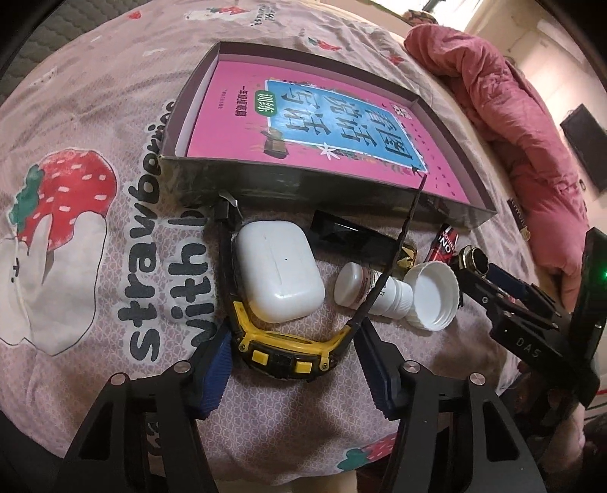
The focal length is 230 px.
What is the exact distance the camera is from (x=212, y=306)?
113 mm

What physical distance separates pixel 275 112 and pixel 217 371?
19.6cm

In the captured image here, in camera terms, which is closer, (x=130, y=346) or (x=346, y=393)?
(x=130, y=346)

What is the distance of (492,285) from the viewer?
136 mm

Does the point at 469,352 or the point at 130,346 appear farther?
the point at 469,352

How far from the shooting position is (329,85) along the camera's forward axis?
0.757ft

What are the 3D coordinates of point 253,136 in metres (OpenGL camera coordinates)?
(-0.034, 0.092, -0.154)

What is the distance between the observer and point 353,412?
116 millimetres

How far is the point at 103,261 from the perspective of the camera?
91 millimetres

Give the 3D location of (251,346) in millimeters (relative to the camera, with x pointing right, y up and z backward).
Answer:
(-20, -37, -93)

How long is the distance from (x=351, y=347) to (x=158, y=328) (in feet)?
0.349

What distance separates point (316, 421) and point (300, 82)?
0.312m

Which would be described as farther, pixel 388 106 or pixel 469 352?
pixel 388 106

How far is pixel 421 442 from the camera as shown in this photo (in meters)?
0.040

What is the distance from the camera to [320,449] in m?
0.105

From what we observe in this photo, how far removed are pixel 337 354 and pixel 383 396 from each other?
0.036 m

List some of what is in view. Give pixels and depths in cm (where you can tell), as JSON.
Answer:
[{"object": "pink book", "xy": [304, 125], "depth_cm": 17.7}, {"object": "shallow box", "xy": [304, 186], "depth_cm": 12.7}, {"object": "white earbud case", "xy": [279, 271], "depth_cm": 12.1}, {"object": "yellow-and-black watch", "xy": [285, 351], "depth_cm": 9.2}, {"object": "white cap", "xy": [434, 294], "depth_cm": 15.8}, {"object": "small white bottle", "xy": [370, 290]}]

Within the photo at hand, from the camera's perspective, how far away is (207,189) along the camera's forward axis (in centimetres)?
11.8
